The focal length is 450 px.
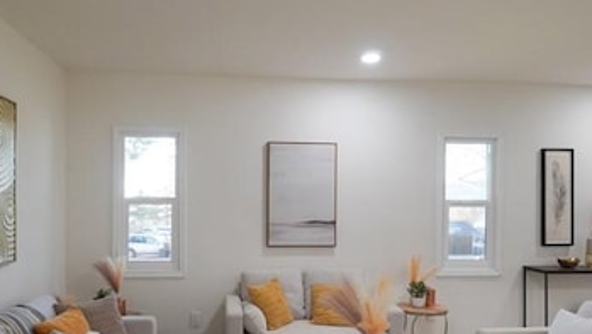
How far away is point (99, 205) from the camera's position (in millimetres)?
3774

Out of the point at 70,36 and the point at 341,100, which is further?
the point at 341,100

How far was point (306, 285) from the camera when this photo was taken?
3800 mm

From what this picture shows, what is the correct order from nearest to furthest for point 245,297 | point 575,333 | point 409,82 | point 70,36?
point 575,333
point 70,36
point 245,297
point 409,82

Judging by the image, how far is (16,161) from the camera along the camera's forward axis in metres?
2.82

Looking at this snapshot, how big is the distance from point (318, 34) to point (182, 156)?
159 centimetres

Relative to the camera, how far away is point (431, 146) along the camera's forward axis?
14.2 ft

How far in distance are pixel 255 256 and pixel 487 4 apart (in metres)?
2.54

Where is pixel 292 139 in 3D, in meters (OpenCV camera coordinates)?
(-0.04, -0.23, 4.10)

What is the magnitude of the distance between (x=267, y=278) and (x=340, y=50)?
1885 mm

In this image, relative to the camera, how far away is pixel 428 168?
14.1ft

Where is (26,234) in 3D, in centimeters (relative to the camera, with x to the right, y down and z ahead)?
(-188, 48, 298)

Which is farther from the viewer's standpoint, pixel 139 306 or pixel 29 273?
pixel 139 306

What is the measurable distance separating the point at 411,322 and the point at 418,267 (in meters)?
0.55

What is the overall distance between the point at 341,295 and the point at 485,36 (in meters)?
2.05

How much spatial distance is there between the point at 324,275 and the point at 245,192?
39.4 inches

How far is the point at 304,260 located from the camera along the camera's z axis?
4.04 metres

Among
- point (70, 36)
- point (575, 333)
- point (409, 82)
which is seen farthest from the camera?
point (409, 82)

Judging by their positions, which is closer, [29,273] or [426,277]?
[29,273]

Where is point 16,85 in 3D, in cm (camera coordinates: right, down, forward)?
(-184, -53, 289)

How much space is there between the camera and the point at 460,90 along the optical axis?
174 inches

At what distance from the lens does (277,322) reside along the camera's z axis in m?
3.36

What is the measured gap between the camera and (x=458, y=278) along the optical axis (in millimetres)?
4243
